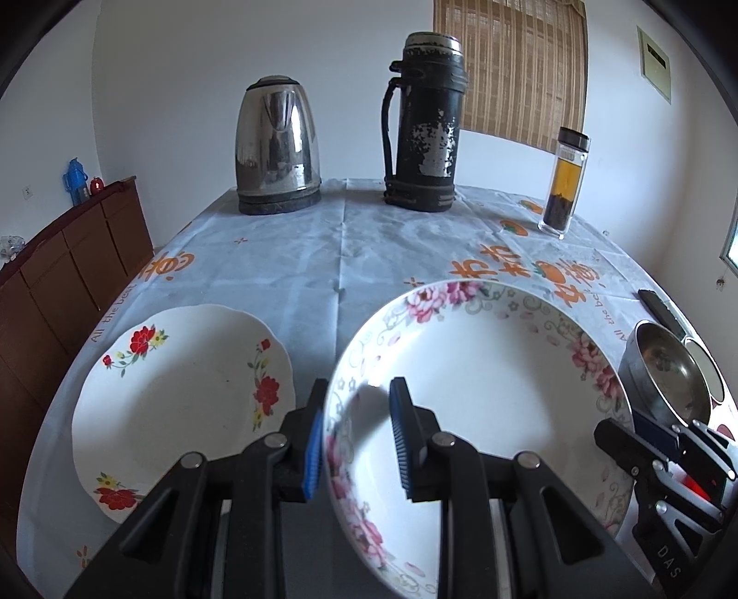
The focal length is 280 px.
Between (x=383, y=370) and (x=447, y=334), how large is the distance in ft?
0.149

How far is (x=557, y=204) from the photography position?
411 mm

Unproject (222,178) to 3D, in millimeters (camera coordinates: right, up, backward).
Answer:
(-932, 926, -1578)

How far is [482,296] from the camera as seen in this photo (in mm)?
158

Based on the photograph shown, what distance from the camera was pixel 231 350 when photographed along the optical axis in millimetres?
194

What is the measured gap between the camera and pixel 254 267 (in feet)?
1.014

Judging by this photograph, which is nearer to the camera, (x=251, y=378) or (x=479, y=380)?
(x=479, y=380)

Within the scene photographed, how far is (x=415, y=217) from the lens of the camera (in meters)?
0.433

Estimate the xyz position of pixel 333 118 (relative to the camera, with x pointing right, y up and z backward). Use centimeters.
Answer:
(-16.1, 115.9, -136.1)

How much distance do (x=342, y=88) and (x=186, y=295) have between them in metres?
1.614

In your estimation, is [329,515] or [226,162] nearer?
[329,515]

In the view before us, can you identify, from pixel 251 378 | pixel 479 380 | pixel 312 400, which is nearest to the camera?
pixel 312 400

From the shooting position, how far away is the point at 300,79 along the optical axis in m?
1.189

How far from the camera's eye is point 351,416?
115 mm

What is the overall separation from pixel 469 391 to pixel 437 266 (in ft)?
0.659

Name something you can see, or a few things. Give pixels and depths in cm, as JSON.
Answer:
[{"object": "tablecloth", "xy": [295, 258], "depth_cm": 32.3}, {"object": "pink-flowered bowl", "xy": [485, 392], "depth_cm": 14.4}, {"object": "red-flowered plate", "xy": [185, 406], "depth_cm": 16.7}]

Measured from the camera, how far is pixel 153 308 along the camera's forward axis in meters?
0.249

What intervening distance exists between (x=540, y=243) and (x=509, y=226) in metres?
0.066
